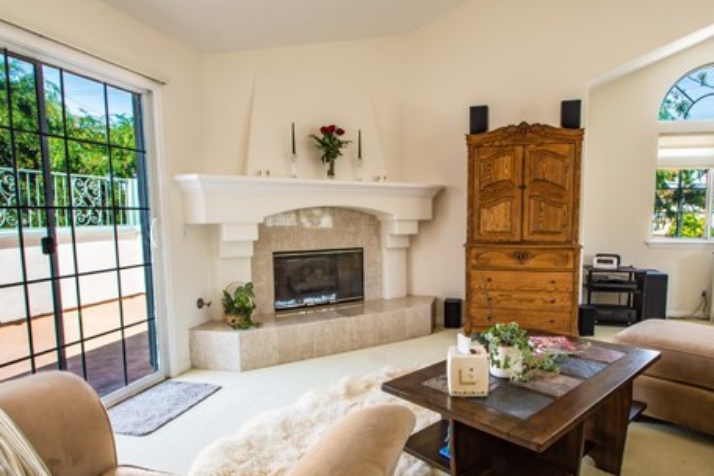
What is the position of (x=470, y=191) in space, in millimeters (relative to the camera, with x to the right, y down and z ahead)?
(1043, -414, 3747)

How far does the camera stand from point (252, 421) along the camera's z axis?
2.37m

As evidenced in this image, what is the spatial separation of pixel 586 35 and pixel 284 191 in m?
3.05

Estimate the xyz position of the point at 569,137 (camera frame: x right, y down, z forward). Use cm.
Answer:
(179, -84, 340)

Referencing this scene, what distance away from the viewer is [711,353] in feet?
6.45

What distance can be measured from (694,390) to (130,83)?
3.77m

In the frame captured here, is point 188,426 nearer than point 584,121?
Yes

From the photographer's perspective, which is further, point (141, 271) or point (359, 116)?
point (359, 116)

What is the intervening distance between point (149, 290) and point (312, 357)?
1293 millimetres

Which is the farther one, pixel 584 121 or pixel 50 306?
pixel 584 121

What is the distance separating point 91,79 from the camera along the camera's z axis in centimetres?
277

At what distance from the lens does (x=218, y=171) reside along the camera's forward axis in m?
3.61

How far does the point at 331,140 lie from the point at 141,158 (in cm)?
150

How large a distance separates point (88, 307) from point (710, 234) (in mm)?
5634

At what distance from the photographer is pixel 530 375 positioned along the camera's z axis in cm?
174

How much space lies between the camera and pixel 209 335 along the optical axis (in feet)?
10.8

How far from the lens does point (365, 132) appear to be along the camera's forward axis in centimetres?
415

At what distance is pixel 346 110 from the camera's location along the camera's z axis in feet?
13.3

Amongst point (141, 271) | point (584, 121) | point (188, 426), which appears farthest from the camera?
point (584, 121)

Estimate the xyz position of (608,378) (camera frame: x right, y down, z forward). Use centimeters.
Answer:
(107, 59, 168)

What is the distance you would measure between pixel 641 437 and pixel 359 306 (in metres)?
2.48

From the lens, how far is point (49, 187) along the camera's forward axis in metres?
2.51

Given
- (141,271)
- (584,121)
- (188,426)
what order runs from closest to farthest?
1. (188,426)
2. (141,271)
3. (584,121)
